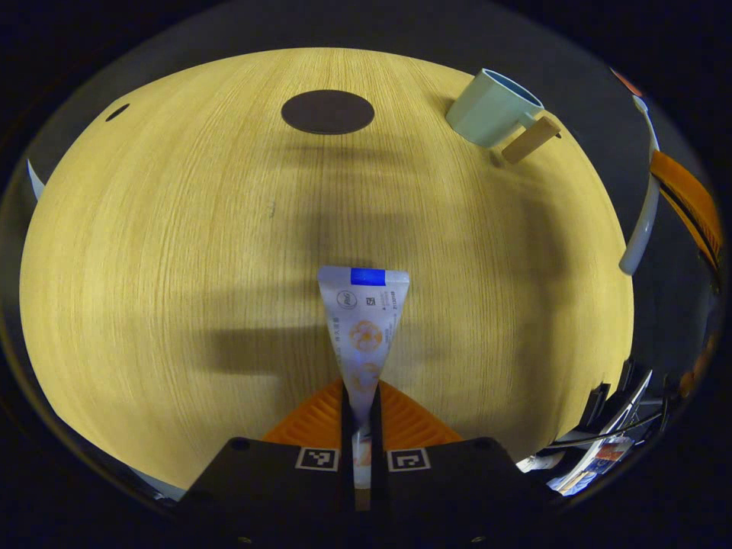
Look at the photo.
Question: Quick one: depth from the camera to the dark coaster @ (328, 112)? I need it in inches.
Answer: Estimated at 7.3 in.

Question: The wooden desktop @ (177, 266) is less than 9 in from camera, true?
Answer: Yes.

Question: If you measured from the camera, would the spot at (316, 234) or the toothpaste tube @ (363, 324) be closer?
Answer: Closer: the toothpaste tube @ (363, 324)

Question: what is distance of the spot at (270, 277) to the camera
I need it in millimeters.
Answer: It's about 145 mm away.

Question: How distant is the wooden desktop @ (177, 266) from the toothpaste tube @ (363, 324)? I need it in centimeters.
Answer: About 13.4 cm apart.

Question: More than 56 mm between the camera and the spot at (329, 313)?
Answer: Yes.

